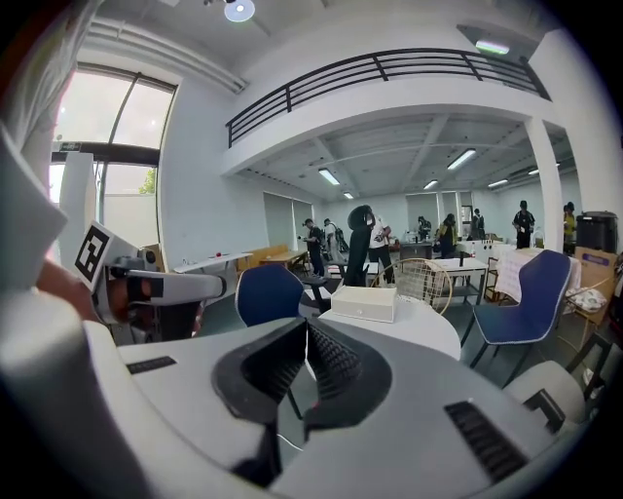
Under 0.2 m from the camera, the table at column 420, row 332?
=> nope
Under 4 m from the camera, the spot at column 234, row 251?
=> yep
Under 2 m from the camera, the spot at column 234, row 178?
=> nope
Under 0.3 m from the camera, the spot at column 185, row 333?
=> yep
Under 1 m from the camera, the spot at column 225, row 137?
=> nope
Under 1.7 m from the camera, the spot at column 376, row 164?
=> nope
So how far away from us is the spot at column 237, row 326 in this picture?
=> around 1.55 m
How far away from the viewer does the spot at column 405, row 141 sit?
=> around 2.22 m
